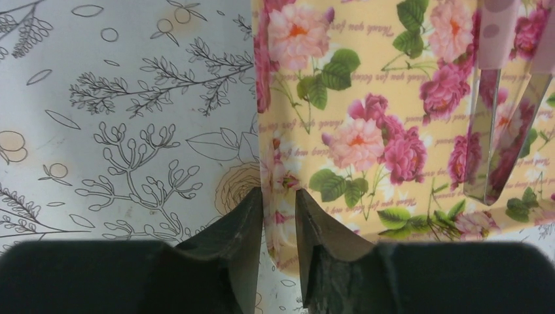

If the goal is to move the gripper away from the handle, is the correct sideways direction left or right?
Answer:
Left.
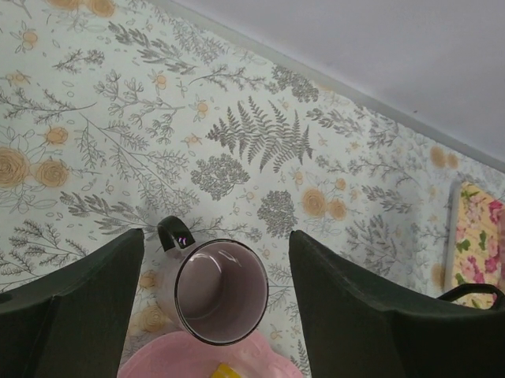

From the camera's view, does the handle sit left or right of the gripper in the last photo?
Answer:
Left.
